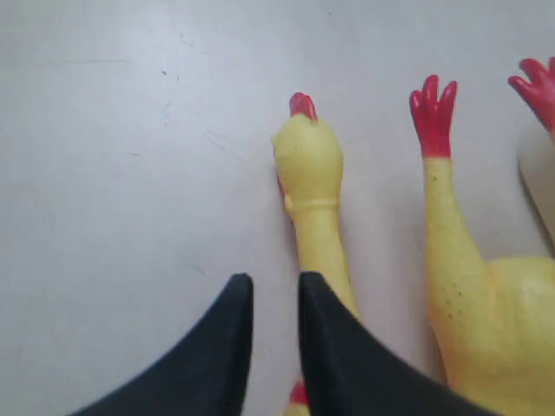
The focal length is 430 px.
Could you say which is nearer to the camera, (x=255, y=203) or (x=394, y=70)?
(x=255, y=203)

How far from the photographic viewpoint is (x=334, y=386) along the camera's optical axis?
6.7 cm

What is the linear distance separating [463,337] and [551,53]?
0.842ft

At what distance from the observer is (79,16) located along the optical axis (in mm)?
303

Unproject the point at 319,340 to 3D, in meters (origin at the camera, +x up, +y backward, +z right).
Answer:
(-0.030, -0.085, 0.008)

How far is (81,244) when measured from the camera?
25.0 centimetres

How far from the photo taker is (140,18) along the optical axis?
30.8 centimetres

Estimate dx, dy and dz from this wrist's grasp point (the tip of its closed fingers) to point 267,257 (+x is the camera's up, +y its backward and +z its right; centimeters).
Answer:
(-1.0, -14.2, -0.5)

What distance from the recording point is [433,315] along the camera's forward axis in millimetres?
222

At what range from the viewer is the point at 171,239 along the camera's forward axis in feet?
0.845

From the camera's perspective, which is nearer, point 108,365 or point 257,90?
point 108,365

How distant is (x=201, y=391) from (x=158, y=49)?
0.278m

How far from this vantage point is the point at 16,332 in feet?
0.751

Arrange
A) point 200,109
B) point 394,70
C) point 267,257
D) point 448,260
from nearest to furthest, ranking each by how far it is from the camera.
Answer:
point 448,260 < point 267,257 < point 200,109 < point 394,70

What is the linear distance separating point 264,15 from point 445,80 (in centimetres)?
14.5

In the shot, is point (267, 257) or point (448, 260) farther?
point (267, 257)

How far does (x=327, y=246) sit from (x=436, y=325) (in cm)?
6.9

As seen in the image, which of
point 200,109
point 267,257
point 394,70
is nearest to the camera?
point 267,257

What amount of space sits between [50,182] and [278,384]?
0.591 ft

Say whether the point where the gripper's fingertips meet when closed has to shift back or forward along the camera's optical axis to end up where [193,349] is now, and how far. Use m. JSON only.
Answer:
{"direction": "back", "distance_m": 0.041}

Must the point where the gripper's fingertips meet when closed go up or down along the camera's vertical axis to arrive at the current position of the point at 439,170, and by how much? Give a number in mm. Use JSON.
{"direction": "up", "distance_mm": 42}

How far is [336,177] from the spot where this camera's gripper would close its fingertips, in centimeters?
12.1

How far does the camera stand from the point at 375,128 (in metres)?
0.303

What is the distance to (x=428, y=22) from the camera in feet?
1.115

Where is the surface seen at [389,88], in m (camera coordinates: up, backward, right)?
(0.075, -0.316, 0.083)

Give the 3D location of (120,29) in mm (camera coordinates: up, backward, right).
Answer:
(114, -303, -110)

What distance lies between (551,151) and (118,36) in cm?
29.6
